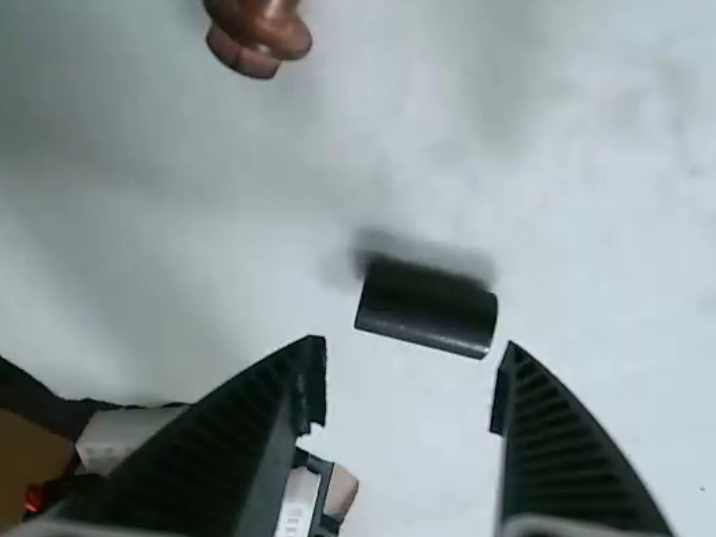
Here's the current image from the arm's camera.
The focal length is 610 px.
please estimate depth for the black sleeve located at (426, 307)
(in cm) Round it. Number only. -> 16
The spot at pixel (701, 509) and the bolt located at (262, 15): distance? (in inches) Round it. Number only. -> 8
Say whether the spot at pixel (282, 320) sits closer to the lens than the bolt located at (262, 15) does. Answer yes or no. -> No.
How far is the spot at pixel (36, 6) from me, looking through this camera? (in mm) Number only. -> 127
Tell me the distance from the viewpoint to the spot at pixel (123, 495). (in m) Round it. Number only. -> 0.09
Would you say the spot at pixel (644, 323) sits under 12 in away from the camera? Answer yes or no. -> Yes.
